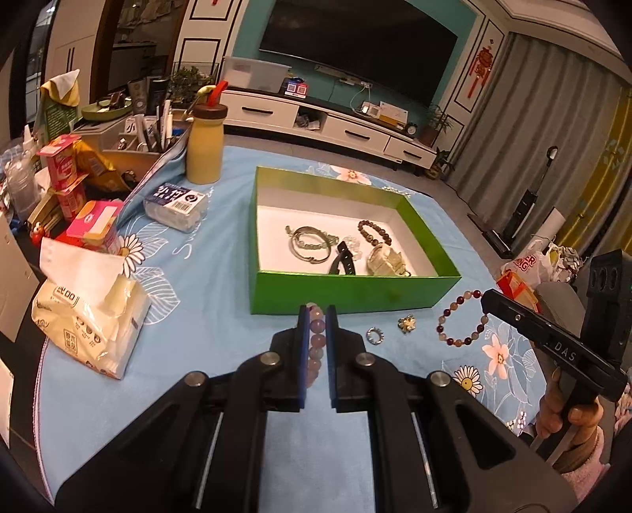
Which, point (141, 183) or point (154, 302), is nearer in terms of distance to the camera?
point (154, 302)

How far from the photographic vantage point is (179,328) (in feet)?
0.684

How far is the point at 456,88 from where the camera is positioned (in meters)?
1.815

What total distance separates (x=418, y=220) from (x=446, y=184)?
9.001 feet

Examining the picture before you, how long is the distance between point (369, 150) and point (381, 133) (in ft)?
0.651

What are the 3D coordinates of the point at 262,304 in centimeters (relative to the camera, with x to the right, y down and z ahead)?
(-5.4, 5.6, 23.9)

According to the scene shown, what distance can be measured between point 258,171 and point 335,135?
1.706 m

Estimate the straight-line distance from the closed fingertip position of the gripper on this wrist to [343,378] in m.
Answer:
0.058

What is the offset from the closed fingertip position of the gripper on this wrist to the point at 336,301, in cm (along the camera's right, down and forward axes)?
(2.3, 2.1, 13.0)

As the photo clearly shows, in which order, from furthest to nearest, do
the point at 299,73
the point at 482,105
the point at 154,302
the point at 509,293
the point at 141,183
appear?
the point at 482,105
the point at 299,73
the point at 509,293
the point at 141,183
the point at 154,302

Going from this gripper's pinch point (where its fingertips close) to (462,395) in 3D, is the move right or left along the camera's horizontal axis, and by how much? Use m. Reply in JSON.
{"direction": "right", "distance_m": 0.047}

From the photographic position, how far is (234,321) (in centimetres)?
23.7

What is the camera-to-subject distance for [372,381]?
6.9 cm

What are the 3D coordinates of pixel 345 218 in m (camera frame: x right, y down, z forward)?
(0.053, -0.057, 0.437)

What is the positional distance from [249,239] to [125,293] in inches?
7.18

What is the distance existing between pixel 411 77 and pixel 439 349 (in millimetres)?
2345

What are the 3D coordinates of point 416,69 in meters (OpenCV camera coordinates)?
(0.923, -1.659, 1.631)

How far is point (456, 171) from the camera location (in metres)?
2.446

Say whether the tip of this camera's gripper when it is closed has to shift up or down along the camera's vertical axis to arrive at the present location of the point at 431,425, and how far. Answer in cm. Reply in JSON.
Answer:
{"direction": "down", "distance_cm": 1.9}

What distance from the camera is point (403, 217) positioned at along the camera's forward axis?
0.430 m

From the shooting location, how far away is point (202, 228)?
0.313 metres

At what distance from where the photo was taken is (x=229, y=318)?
237mm

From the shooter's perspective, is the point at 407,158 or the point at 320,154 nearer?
the point at 320,154

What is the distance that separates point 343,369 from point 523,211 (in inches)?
89.23

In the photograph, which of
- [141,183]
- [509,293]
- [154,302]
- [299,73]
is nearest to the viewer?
[154,302]

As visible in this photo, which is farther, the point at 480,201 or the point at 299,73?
the point at 480,201

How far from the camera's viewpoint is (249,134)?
172.2 centimetres
